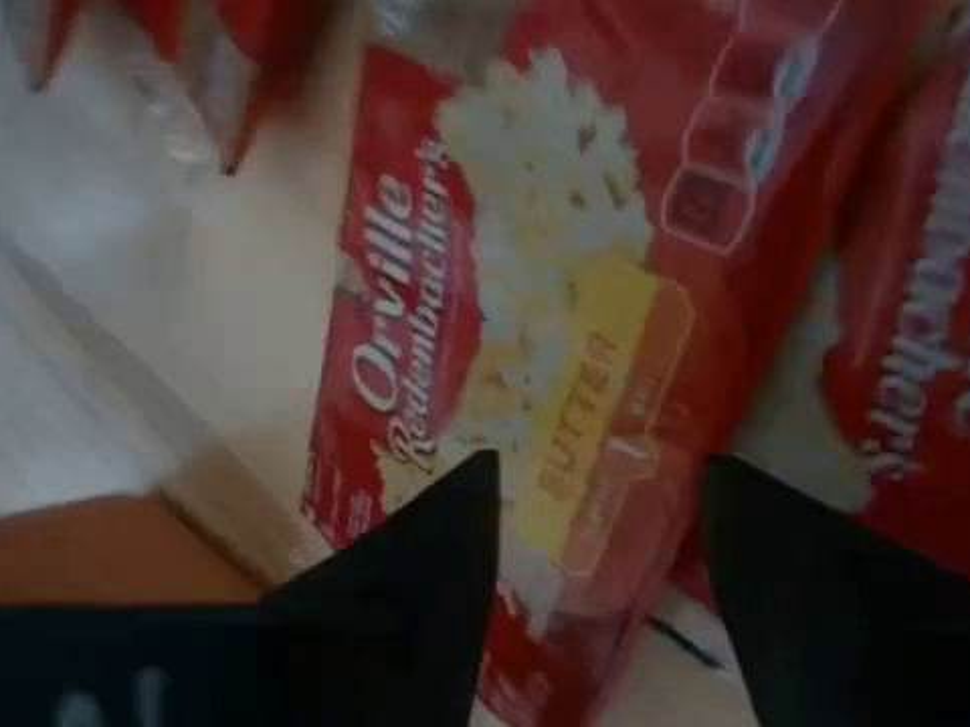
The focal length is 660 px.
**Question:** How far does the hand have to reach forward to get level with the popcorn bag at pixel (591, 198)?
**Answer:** Looks like 2.0 centimetres.

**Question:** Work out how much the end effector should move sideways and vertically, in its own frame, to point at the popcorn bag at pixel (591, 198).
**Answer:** It's 0.4 centimetres to the left and 4.5 centimetres up in the gripper's frame.

